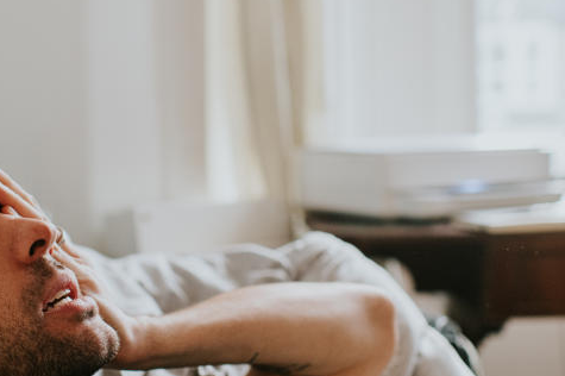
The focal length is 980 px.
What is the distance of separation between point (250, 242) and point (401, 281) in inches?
17.3

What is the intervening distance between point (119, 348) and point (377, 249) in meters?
0.94

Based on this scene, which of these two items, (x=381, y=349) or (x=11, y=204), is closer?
(x=11, y=204)

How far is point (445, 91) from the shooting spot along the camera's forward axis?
8.24 ft

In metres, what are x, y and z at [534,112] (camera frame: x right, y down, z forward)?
(0.65, -0.20, 2.59)

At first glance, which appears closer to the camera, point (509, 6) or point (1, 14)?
point (1, 14)

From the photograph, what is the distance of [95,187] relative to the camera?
2.15 metres

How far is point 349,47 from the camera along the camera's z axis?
246cm

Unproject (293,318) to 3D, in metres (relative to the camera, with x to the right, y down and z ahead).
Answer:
(0.01, 0.14, 1.11)

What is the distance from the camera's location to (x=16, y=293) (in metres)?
0.87

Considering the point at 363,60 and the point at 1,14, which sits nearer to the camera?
the point at 1,14

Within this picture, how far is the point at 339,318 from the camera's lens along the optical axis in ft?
3.70

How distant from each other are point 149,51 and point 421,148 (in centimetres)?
67

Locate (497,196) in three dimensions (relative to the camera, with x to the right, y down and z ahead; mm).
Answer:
(410, 16, 1917)

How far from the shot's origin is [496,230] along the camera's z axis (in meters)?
1.78

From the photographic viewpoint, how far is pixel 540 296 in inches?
71.4

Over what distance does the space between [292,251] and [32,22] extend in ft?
3.14

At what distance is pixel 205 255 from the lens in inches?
55.9

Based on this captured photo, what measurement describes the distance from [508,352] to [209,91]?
1.01 meters

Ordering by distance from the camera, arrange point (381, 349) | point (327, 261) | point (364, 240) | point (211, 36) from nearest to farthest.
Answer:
point (381, 349)
point (327, 261)
point (364, 240)
point (211, 36)

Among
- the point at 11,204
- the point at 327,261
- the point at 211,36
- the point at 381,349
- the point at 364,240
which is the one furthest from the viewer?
the point at 211,36

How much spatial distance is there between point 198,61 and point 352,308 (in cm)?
118

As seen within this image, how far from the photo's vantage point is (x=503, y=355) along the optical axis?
8.32ft
